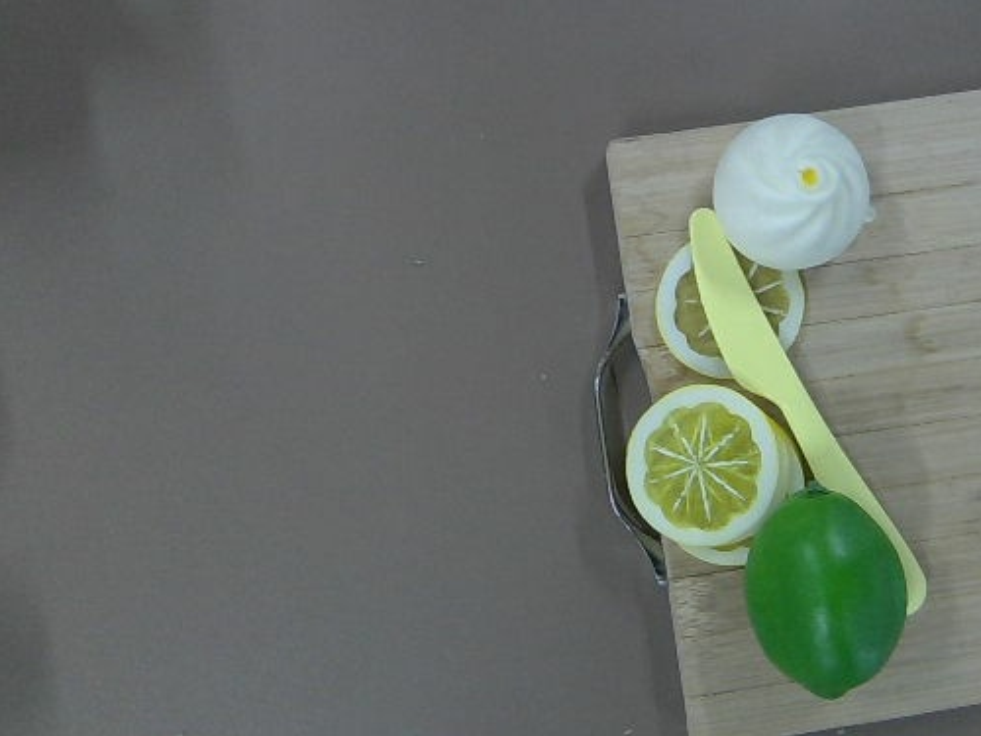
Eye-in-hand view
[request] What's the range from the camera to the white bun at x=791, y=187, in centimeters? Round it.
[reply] 33cm.
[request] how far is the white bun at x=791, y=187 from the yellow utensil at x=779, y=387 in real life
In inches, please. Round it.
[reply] 3in.
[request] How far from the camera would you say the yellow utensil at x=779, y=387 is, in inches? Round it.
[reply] 14in.
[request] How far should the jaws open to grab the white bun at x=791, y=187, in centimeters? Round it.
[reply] 6cm.
